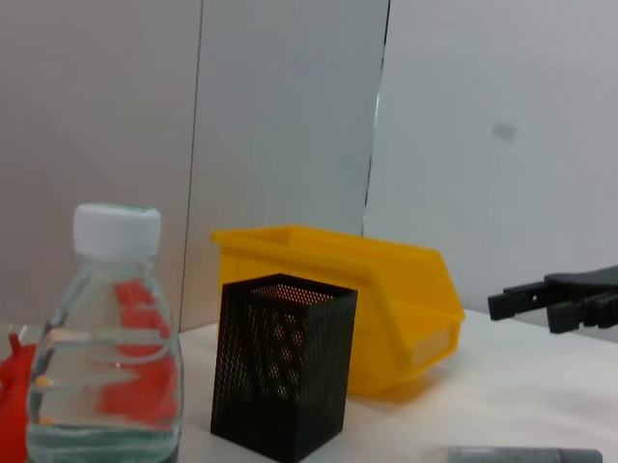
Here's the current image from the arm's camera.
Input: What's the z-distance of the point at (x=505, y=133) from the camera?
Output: 82.3 centimeters
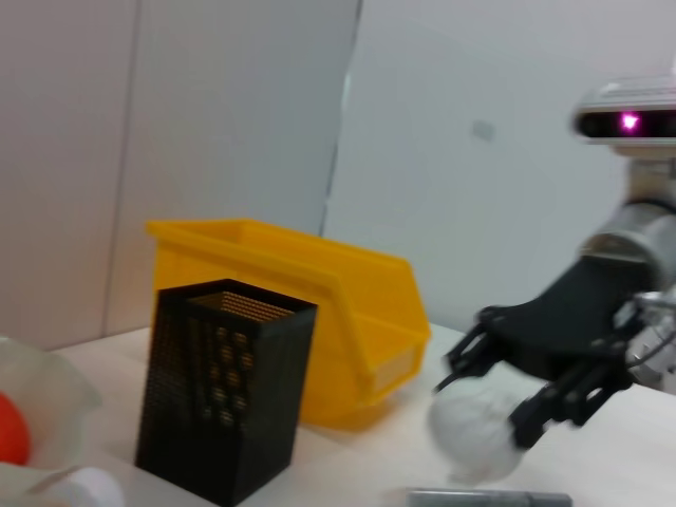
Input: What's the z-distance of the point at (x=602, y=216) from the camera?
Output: 77.9 centimeters
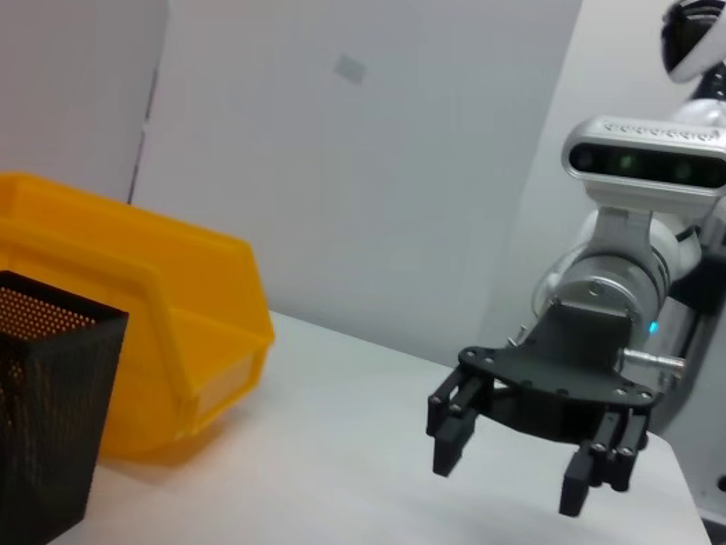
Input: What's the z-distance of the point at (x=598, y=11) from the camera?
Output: 188.4 centimeters
